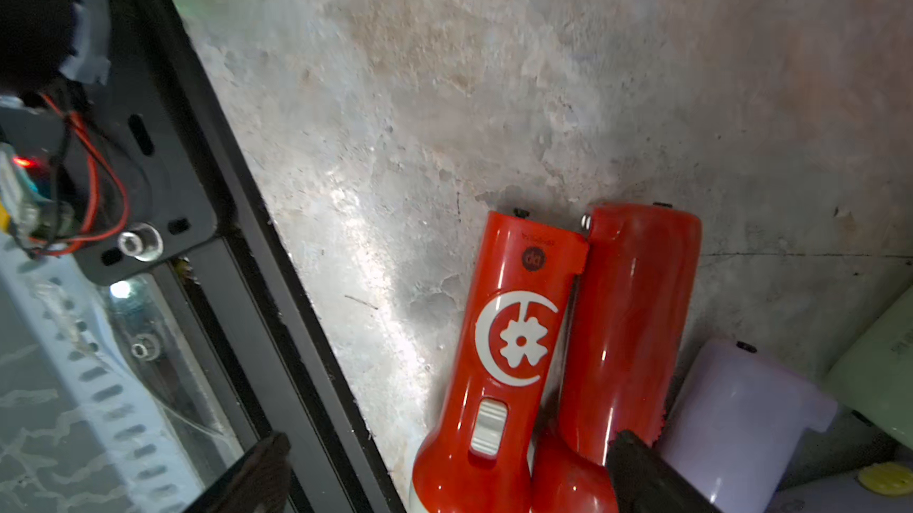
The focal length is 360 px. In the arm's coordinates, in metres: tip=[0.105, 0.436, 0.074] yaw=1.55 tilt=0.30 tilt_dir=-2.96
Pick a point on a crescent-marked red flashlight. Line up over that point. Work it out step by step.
Crescent-marked red flashlight: at (500, 374)
Where the gripper would land: (449, 369)
Gap right in the picture: about 0.018 m
Gap up in the picture: about 0.003 m
Picture right, in the arm's axes = (cos(yaw), sin(yaw)) = (cos(1.55), sin(1.55)) = (0.021, 1.000)
Picture up, in the arm's axes = (-sin(yaw), cos(yaw)) = (-1.000, 0.021)
Move = gap right * picture right + gap up * picture up = 0.018 * (0.021, 1.000) + 0.003 * (-1.000, 0.021) = (-0.003, 0.018) m
New position = tip + move = (0.105, 0.436) + (-0.003, 0.018) = (0.102, 0.454) m
Distance to move = sqrt((-0.003)^2 + 0.018^2) = 0.018 m
Lined up already (within 0.02 m)? 0.018 < 0.02, so yes
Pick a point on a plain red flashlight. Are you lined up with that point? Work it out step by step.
Plain red flashlight: at (626, 331)
Where the gripper would land: (449, 369)
Gap right in the picture: about 0.060 m
Gap up in the picture: about 0.020 m
Picture right, in the arm's axes = (cos(yaw), sin(yaw)) = (cos(1.55), sin(1.55)) = (0.021, 1.000)
Picture up, in the arm's axes = (-sin(yaw), cos(yaw)) = (-1.000, 0.021)
Move = gap right * picture right + gap up * picture up = 0.060 * (0.021, 1.000) + 0.020 * (-1.000, 0.021) = (-0.019, 0.060) m
New position = tip + move = (0.105, 0.436) + (-0.019, 0.060) = (0.086, 0.496) m
Distance to move = sqrt((-0.019)^2 + 0.060^2) = 0.063 m
Lined up (within 0.02 m)? 0.063 >= 0.02, so no
